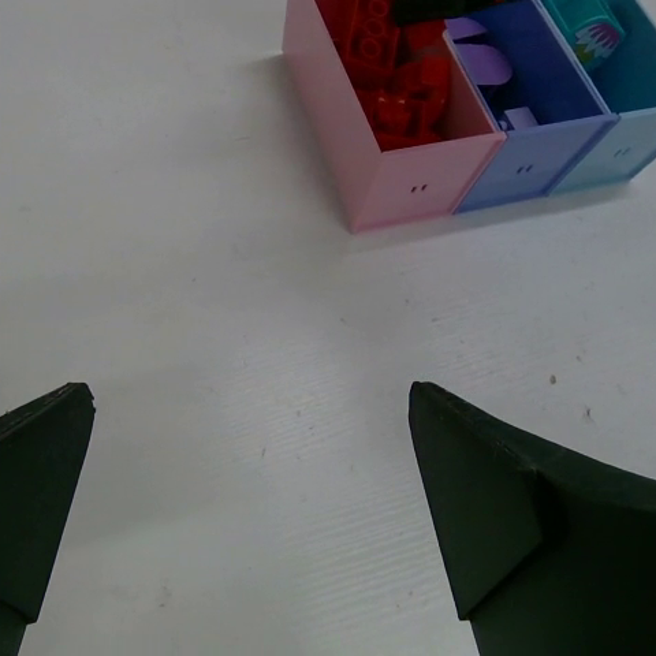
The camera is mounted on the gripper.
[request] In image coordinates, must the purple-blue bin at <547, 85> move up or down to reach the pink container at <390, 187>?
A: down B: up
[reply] A
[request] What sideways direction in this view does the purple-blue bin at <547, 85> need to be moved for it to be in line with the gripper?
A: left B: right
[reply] A
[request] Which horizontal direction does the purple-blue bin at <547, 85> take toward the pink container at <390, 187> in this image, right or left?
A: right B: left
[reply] B
